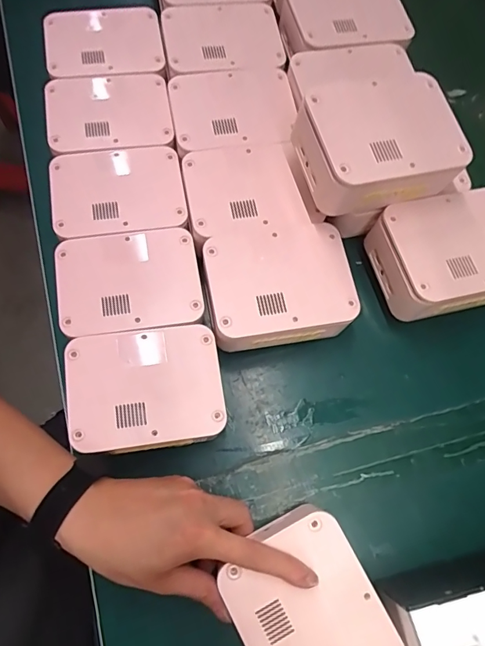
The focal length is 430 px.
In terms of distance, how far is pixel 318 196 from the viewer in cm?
38.4

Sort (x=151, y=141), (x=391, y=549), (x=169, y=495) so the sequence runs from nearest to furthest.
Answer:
(x=169, y=495) < (x=391, y=549) < (x=151, y=141)

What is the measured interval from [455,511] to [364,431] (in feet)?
0.314

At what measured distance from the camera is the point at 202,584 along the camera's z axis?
30.2 cm

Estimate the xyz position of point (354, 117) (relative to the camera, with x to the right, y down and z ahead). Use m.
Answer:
(0.090, -0.166, 0.373)

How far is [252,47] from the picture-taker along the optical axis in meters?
0.486

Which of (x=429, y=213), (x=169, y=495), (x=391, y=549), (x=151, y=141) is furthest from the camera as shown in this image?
(x=151, y=141)

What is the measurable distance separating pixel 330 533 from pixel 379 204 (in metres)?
0.274

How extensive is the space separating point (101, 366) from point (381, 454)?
10.07 inches

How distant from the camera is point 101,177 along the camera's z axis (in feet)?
1.398

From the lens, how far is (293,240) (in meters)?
0.401

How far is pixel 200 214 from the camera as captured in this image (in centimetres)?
40.4

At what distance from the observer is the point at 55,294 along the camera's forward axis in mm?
379

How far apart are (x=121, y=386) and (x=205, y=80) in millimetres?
330

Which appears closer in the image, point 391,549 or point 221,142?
point 391,549

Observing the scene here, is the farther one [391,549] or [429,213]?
[429,213]

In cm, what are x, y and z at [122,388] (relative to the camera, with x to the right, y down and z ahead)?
(-10.0, 5.5, 35.1)

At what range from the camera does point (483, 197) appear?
420 mm

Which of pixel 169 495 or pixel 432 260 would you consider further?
pixel 432 260

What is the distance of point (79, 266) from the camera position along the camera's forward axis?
392mm

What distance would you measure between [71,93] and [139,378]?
321mm

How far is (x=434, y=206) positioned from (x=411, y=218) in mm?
29

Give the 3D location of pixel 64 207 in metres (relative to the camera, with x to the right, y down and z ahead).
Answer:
(-0.168, -0.106, 0.402)
